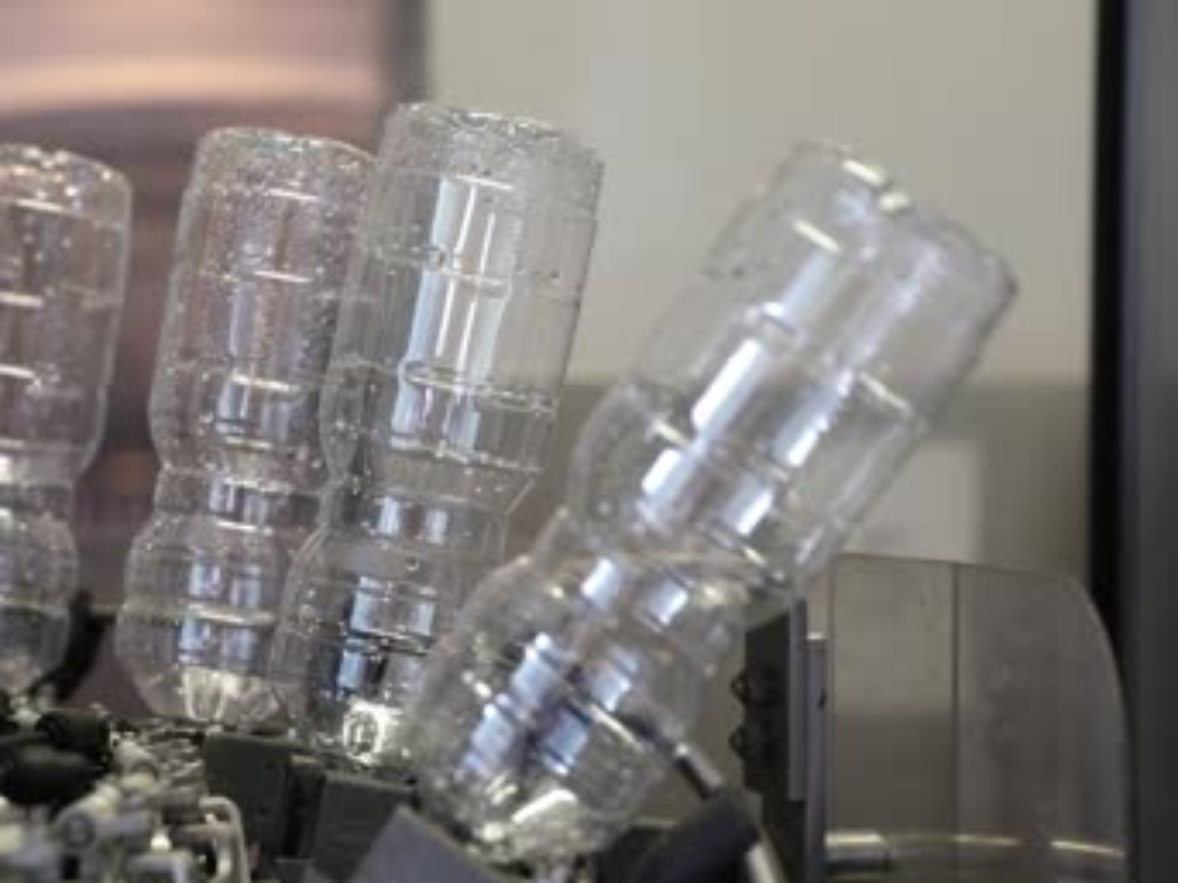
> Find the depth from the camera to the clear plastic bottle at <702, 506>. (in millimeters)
Around 950 millimeters.
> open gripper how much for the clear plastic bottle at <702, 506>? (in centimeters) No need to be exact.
Roughly 9 centimeters.
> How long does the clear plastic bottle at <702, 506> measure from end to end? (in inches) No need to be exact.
It's about 10 inches long.
